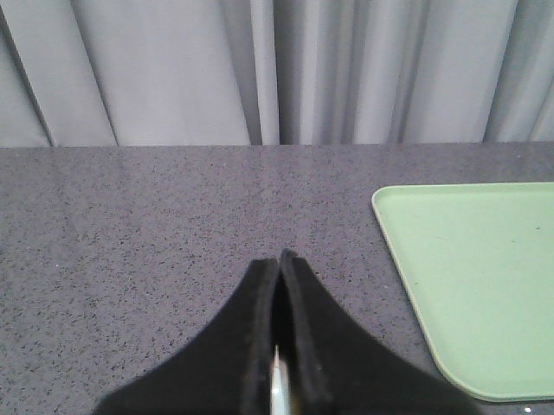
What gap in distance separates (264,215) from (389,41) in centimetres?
28.7

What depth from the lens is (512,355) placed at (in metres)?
0.326

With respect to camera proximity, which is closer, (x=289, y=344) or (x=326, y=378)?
(x=326, y=378)

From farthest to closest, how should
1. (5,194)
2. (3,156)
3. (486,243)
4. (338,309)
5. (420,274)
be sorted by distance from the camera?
(3,156)
(5,194)
(486,243)
(420,274)
(338,309)

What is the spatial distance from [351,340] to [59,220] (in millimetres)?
472

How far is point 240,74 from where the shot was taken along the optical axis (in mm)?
589

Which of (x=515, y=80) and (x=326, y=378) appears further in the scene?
(x=515, y=80)

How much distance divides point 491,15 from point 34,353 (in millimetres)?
616

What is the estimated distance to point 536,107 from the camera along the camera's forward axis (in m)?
0.621

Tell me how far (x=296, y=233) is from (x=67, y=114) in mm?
372

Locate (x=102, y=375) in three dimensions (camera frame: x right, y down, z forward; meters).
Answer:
(-0.130, 0.139, 0.317)

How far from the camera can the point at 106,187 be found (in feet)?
1.748

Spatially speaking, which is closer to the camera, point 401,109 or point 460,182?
point 460,182

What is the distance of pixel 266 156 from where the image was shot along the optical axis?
602 millimetres

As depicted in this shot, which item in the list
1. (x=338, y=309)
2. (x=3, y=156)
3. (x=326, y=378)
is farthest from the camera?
(x=3, y=156)

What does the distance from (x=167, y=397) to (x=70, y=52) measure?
22.80 inches

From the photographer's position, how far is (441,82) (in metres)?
0.601

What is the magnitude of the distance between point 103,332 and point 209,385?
12.95 inches

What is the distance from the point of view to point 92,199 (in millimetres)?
509

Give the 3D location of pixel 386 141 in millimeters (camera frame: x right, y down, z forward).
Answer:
(166, -72, 648)

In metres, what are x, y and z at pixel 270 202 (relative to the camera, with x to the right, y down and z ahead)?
(-0.009, 0.017, 0.505)

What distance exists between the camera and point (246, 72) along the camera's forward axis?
0.588 meters

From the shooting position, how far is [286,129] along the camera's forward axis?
2.105 feet
